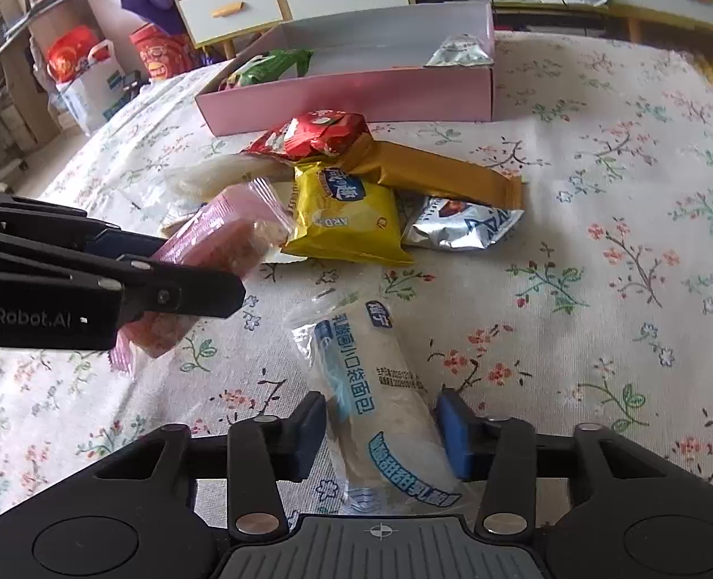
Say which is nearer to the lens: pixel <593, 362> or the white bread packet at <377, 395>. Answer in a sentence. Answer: Of pixel <593, 362> and the white bread packet at <377, 395>, nearest the camera position is the white bread packet at <377, 395>.
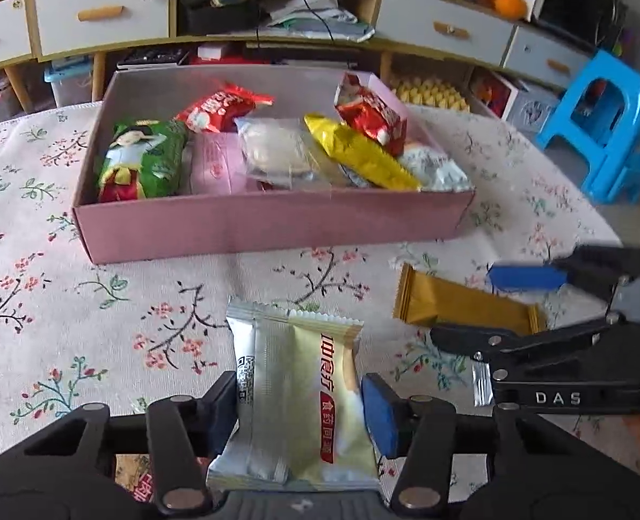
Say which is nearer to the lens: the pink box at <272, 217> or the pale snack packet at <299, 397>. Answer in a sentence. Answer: Of the pink box at <272, 217> and the pale snack packet at <299, 397>, nearest the camera position is the pale snack packet.
